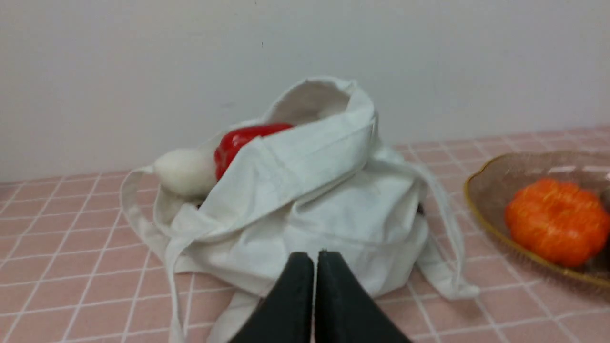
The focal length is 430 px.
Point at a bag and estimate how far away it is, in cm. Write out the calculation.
Pixel: (318, 191)
Opposite edges: (166, 270), (430, 173)
Size in the image = sqrt((430 - 166)^2 + (270 - 173)^2) = 281 px
True size: about 19.9 cm
Distance from the camera = focal length * true size / size in the image = 430 * 19.9 / 281 = 30.5 cm
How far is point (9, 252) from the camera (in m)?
0.420
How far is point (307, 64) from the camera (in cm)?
54.3
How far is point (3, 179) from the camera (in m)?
0.542
